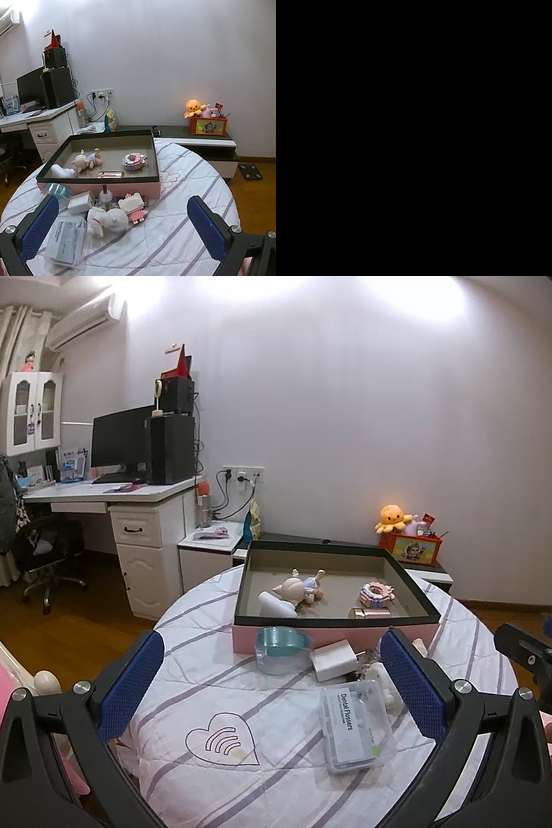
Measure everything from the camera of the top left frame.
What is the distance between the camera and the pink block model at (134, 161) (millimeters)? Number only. 378
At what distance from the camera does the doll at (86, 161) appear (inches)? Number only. 15.6
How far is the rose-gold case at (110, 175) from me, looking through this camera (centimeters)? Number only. 31.3
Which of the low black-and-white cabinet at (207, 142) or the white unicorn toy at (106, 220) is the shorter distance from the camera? white unicorn toy
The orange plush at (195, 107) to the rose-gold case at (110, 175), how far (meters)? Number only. 1.116
